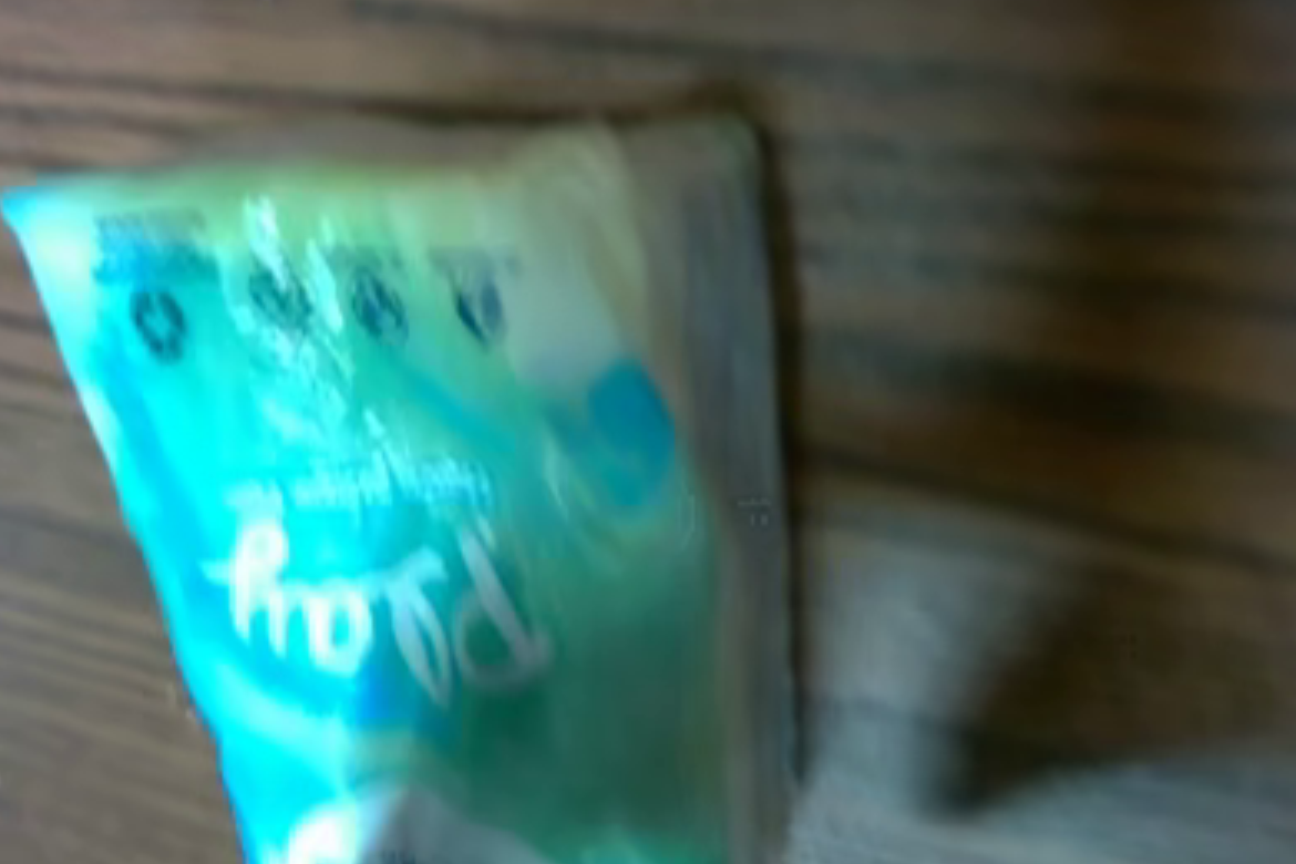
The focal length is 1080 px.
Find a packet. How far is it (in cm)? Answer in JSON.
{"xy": [413, 327], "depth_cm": 7.0}
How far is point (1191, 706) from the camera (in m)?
0.094
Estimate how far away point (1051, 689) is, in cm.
9.7
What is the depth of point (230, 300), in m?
0.071
